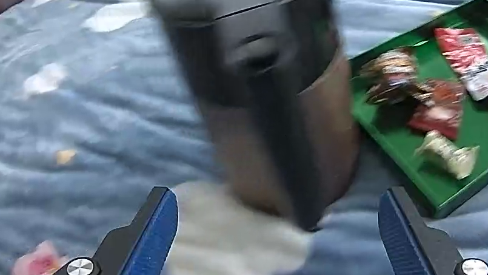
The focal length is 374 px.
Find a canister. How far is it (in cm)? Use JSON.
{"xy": [268, 76], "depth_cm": 16.2}
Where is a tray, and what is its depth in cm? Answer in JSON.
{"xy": [481, 179], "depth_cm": 30.4}
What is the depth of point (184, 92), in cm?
50.2
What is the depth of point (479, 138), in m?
0.363
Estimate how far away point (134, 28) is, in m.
0.674
